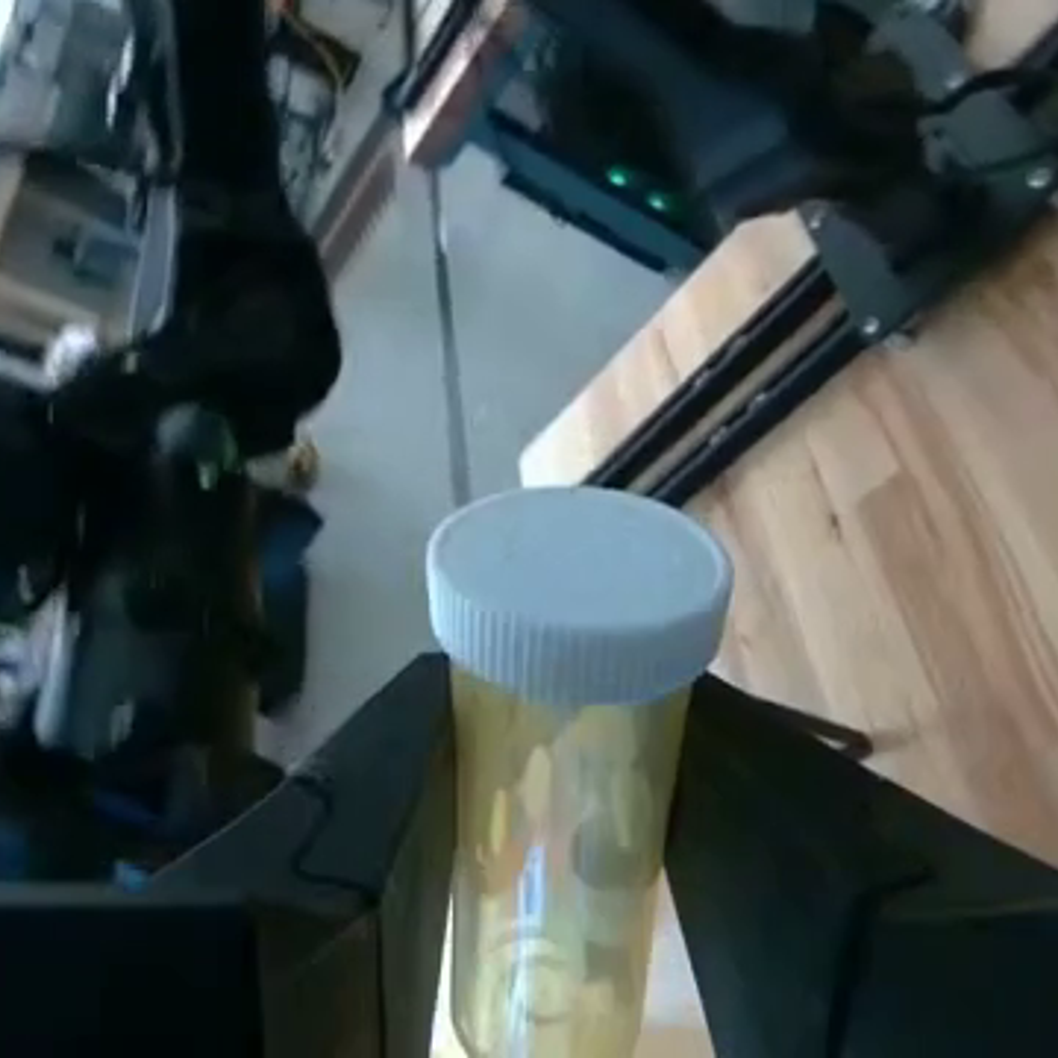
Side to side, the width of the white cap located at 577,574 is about 0.028 m.
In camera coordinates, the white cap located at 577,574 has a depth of 0.089 m.
